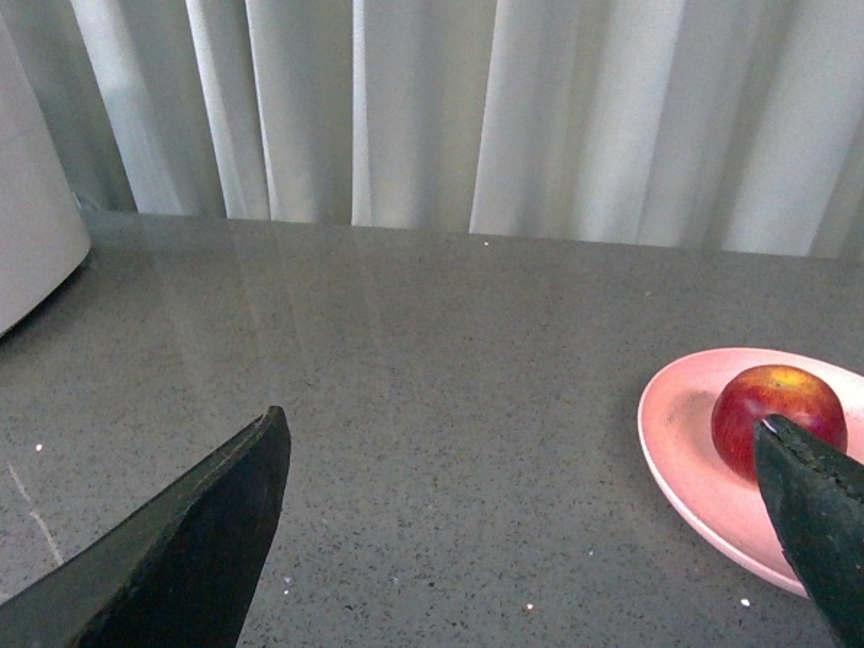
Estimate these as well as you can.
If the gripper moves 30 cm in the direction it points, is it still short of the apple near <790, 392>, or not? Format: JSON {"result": false}
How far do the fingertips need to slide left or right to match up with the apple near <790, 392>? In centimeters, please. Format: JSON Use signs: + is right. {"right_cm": 20.0}
